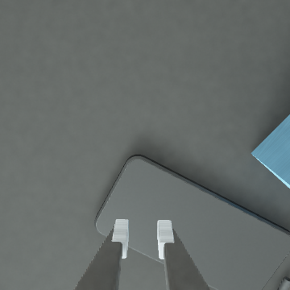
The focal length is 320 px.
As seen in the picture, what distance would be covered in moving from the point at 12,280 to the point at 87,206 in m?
0.091

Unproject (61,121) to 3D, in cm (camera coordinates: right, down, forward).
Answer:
(-5.9, -1.7, 22.6)

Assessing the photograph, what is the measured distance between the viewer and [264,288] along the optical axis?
0.859 feet

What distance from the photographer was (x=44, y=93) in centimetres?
22.1

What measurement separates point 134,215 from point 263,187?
9.8 centimetres

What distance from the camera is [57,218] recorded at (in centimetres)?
24.5

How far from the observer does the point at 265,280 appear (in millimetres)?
250

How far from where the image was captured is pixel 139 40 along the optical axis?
214 millimetres

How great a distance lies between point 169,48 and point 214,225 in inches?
5.13

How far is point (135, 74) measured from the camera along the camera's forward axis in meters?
0.219

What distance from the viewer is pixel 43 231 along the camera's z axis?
0.248m

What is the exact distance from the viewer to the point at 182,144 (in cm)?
23.2

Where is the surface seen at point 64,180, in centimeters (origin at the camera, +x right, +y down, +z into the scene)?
(-6.0, 2.6, 23.7)

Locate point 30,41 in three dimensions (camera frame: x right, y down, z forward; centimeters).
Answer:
(-7.7, -7.0, 21.3)

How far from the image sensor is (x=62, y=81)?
22.0cm
